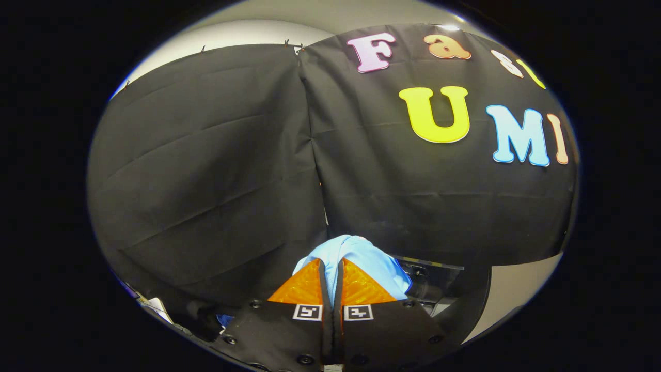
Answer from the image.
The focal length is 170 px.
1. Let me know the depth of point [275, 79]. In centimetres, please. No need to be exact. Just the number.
63
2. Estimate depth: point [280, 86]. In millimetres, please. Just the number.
657
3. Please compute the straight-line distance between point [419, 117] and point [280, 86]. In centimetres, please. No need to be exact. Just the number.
70
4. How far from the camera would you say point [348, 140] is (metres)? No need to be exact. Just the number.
0.79
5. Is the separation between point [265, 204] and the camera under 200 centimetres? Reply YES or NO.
YES
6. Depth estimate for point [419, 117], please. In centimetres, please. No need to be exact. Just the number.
64
